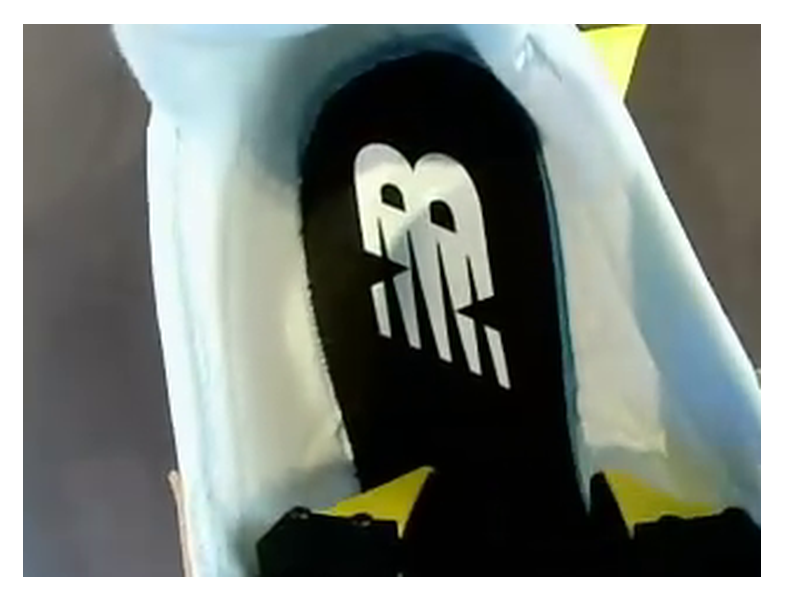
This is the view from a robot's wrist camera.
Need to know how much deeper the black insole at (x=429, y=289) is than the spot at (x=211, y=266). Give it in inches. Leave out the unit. 1.1
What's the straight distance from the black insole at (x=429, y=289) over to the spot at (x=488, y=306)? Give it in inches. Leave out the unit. 0.5
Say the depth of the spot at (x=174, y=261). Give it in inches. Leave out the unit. 3.0
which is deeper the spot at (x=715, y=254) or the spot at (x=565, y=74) spot at (x=715, y=254)
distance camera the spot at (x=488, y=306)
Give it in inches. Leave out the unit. 4.2
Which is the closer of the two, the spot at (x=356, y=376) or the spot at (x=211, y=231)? spot at (x=211, y=231)
